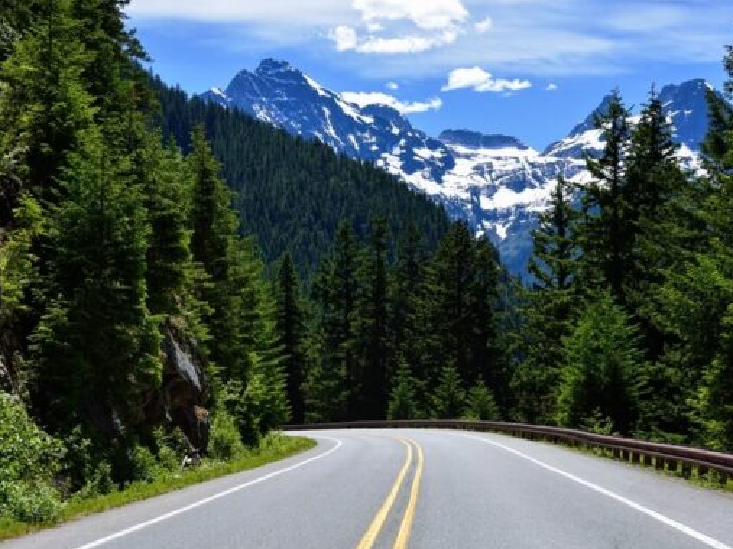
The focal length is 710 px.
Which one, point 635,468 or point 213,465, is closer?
point 635,468

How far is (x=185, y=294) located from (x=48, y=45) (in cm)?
1299

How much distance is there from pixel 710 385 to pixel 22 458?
2043cm

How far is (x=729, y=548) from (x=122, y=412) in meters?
16.5

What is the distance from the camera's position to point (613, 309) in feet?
107

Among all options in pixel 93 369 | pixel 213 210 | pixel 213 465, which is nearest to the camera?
pixel 93 369

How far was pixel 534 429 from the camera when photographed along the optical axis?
3456cm

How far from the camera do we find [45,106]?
21036mm

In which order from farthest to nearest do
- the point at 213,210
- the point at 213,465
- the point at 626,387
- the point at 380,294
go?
1. the point at 380,294
2. the point at 213,210
3. the point at 626,387
4. the point at 213,465

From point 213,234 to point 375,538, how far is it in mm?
32691

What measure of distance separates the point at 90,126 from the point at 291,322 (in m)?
54.3

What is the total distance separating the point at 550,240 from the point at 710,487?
31.1 meters

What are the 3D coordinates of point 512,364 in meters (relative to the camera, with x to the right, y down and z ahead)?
(16.06, 9.94, 77.29)

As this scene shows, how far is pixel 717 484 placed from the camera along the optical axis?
15.1 m

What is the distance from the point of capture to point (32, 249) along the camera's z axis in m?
19.5

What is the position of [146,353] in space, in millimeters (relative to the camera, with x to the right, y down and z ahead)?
(-6080, 2201, 20060)

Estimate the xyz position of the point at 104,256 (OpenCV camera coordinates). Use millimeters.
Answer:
(-6668, -446, 18622)

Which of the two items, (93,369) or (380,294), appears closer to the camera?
(93,369)

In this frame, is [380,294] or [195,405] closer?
[195,405]

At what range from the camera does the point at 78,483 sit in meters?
15.9

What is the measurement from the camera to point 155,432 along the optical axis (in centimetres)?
2269

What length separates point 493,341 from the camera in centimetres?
7316

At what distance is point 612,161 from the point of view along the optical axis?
128 ft
